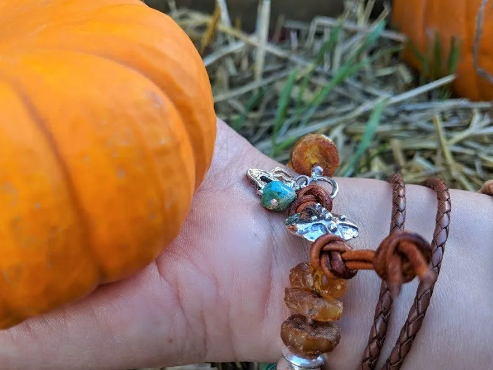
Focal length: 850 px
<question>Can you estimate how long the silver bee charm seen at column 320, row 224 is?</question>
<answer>0.8 in</answer>
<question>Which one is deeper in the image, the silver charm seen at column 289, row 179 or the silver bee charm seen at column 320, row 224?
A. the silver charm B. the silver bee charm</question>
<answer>A</answer>
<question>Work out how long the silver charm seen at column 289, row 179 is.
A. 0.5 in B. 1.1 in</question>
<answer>B</answer>
